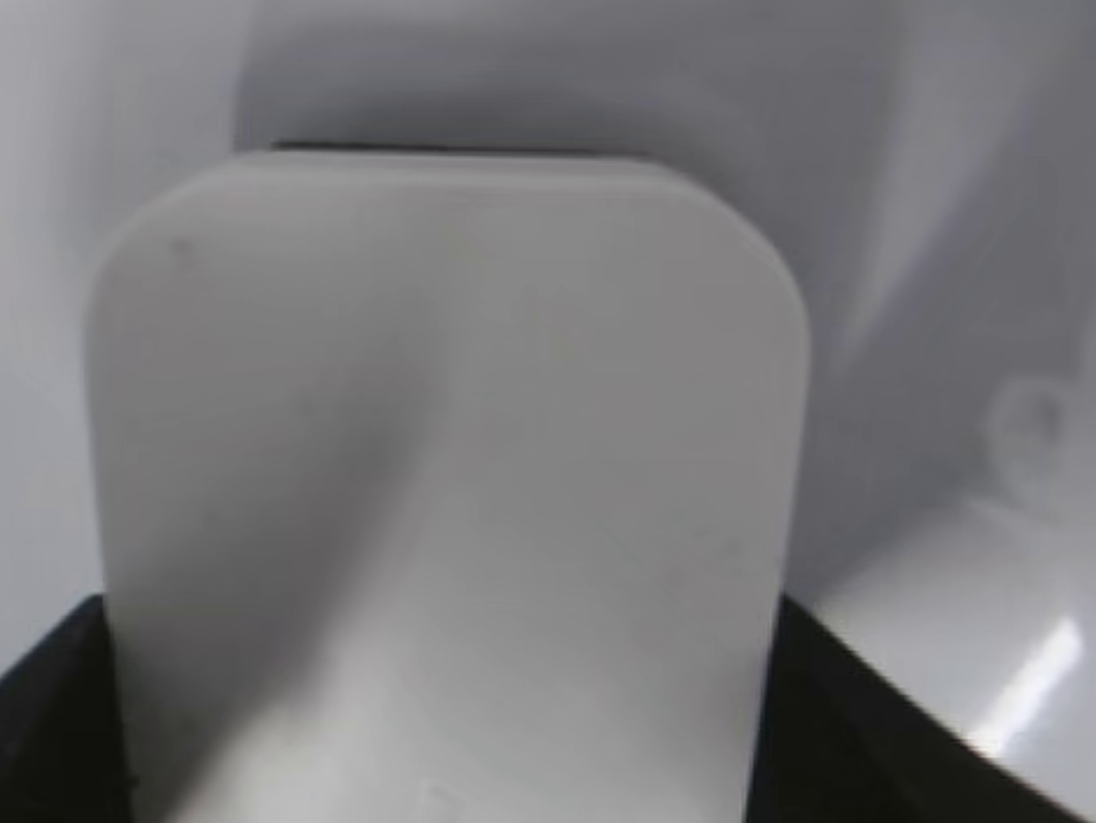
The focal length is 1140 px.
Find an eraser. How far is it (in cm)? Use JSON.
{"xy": [439, 518], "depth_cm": 10.1}
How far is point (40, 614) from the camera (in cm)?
16.1
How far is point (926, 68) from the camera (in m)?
0.12
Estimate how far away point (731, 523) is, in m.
0.10
